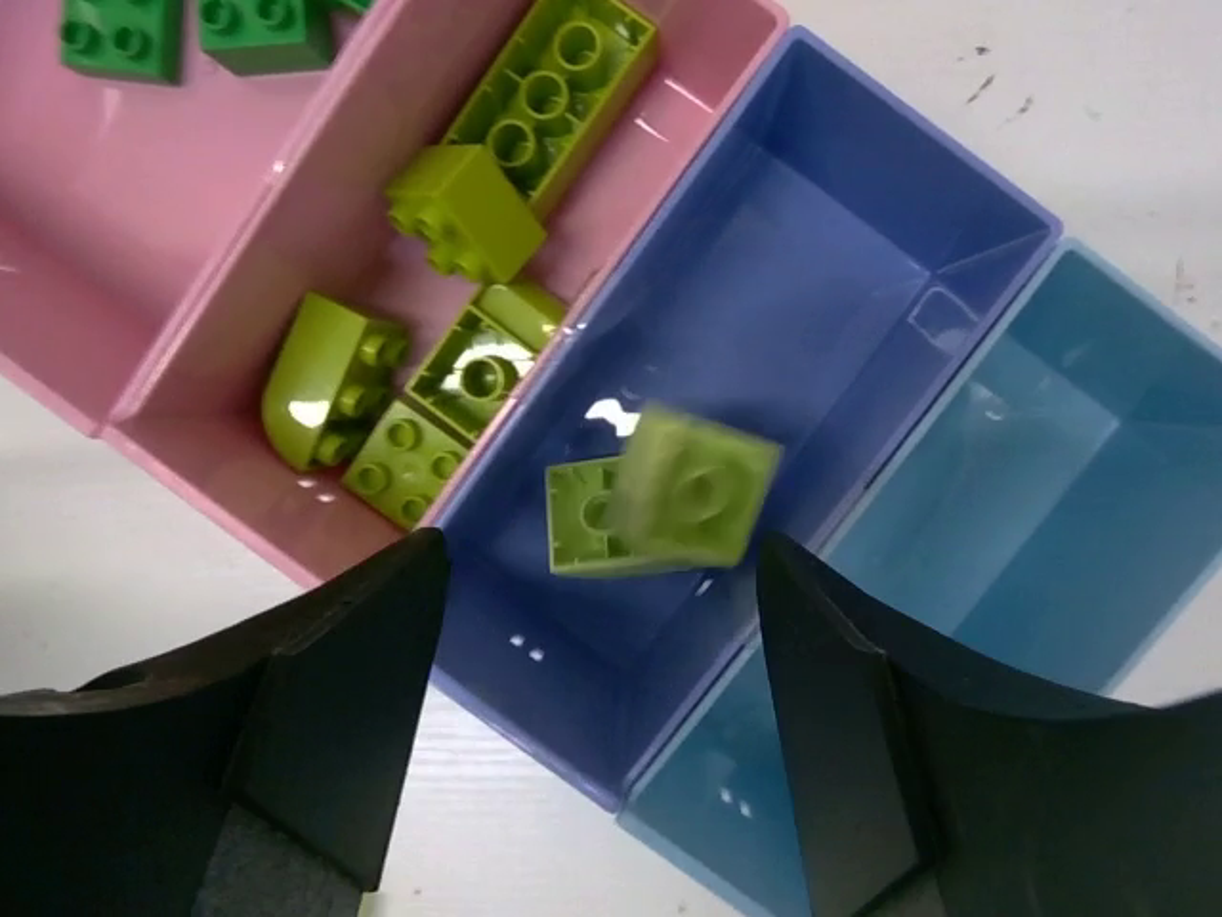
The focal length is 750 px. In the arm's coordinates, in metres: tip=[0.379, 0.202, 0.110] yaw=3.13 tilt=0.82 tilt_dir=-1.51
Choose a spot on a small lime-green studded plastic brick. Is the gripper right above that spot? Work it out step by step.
Small lime-green studded plastic brick: at (329, 390)
Where the gripper would land: (619, 519)
Error right in the image ≈ -0.082 m
Error up in the image ≈ 0.033 m
Image right, in the arm's axes = (cos(yaw), sin(yaw)) = (cos(3.13), sin(3.13)) = (-1.000, 0.012)
Image up, in the arm's axes = (-sin(yaw), cos(yaw)) = (-0.012, -1.000)
Move = error right · image right + error up · image up = -0.082 · (-1.000, 0.012) + 0.033 · (-0.012, -1.000) = (0.082, -0.034) m
New position = tip + move = (0.379, 0.202) + (0.082, -0.034) = (0.461, 0.168) m
Distance to move = √(0.082² + (-0.034)²) = 0.089 m
Lined up (within 0.02 m)? 0.089 ≥ 0.02, so no
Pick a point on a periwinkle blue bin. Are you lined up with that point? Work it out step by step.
Periwinkle blue bin: at (833, 253)
Where the gripper would land: (619, 519)
Error right in the image ≈ 0.061 m
Error up in the image ≈ 0.076 m
Image right, in the arm's axes = (cos(yaw), sin(yaw)) = (cos(3.13), sin(3.13)) = (-1.000, 0.012)
Image up, in the arm's axes = (-sin(yaw), cos(yaw)) = (-0.012, -1.000)
Move = error right · image right + error up · image up = 0.061 · (-1.000, 0.012) + 0.076 · (-0.012, -1.000) = (-0.062, -0.075) m
New position = tip + move = (0.379, 0.202) + (-0.062, -0.075) = (0.317, 0.127) m
Distance to move = √((-0.062)² + (-0.075)²) = 0.097 m
Lined up (within 0.02 m)? 0.097 ≥ 0.02, so no
